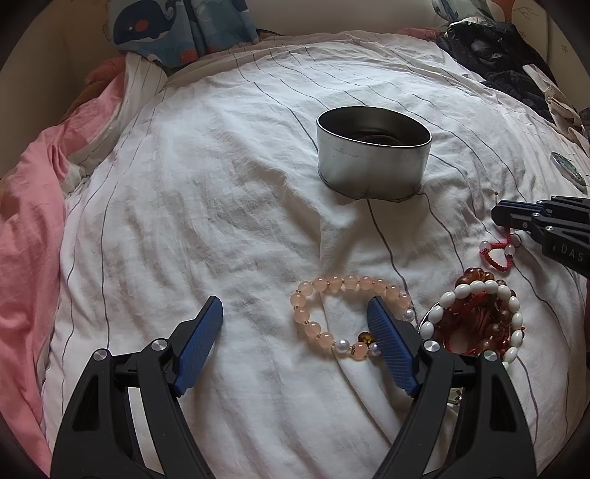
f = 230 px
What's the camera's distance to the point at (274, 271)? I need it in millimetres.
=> It's roughly 132 mm from the lens.
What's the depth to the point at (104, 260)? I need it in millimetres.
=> Looks like 147 mm.
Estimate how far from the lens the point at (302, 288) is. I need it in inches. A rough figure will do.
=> Maybe 5 in.
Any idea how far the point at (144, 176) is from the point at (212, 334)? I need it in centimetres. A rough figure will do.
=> Around 19 cm.
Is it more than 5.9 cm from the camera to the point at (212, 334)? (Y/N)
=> Y.
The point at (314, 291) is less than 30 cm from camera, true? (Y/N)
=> Y.
